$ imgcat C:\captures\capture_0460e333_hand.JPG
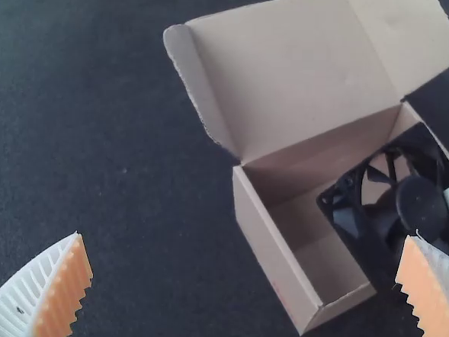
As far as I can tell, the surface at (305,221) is 387 mm from the camera.
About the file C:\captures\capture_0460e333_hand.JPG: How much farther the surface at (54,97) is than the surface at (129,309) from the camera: 153 mm.
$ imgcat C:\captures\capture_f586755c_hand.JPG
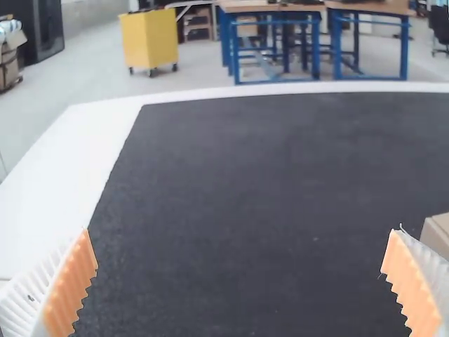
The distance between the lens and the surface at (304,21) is 2961 mm.
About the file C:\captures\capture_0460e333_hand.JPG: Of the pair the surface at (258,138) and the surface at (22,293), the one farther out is the surface at (258,138).
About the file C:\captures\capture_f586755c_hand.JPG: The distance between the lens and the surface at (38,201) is 544 mm.
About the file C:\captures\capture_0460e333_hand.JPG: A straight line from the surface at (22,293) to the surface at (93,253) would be 292 mm long.
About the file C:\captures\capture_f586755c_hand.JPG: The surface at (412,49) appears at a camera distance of 5976 mm.
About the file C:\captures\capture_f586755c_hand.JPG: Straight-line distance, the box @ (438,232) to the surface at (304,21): 2998 mm.
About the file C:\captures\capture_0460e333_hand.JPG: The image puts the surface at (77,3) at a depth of 633 mm.
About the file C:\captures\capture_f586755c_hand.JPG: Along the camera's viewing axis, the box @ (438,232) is 297 mm out.
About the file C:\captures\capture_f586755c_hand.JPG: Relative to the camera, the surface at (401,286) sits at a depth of 108 mm.
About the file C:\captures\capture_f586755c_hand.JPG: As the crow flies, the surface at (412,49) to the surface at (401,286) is 6984 mm.
